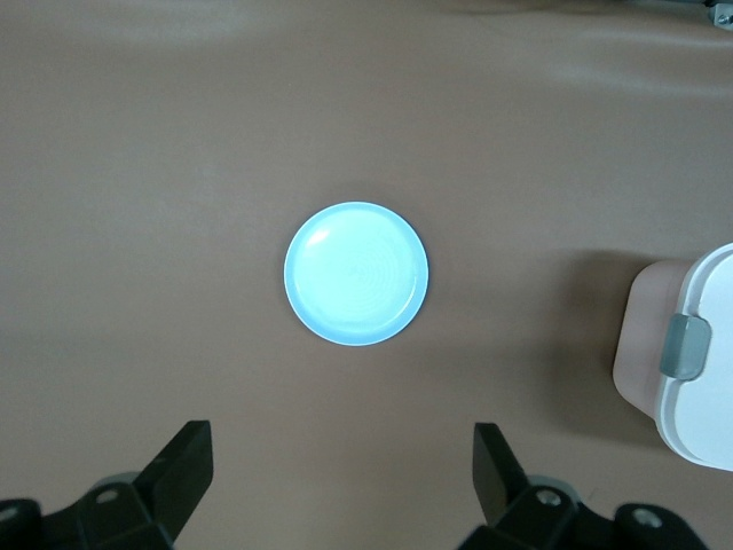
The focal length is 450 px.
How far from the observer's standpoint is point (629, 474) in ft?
2.014

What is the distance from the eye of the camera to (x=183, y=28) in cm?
56.8

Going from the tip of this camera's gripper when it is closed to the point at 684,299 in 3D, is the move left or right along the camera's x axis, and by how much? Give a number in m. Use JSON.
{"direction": "right", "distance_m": 0.332}

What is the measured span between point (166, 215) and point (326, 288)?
232 millimetres

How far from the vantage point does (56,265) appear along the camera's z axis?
23.07 inches

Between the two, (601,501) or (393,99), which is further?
(601,501)

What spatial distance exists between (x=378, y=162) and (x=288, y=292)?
207 mm

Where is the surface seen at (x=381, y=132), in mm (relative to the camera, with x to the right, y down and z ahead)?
(15, -193, 580)

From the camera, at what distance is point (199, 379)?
0.598 m

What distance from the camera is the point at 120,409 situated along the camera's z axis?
60.0 cm

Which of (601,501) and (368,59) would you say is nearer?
(368,59)

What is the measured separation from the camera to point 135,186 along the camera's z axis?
0.581 meters

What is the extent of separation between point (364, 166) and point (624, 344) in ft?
1.347

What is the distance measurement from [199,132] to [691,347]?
2.032 feet

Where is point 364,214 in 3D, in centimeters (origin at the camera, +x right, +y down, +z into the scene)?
(-0.7, -8.4, 57.7)

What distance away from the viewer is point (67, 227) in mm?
583

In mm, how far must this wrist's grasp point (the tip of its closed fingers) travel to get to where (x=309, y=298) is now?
430

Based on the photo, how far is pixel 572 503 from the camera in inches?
4.07

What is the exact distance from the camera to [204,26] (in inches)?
22.37

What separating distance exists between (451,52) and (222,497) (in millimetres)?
674

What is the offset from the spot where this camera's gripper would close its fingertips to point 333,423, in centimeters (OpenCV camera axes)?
(-3.9, 13.3, 44.0)

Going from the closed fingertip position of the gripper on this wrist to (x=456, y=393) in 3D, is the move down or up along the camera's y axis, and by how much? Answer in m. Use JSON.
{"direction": "down", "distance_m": 0.092}

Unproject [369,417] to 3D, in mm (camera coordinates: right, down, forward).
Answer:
(-1, 188, 605)

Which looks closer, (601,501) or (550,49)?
(550,49)

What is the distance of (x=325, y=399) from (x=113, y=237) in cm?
35.5
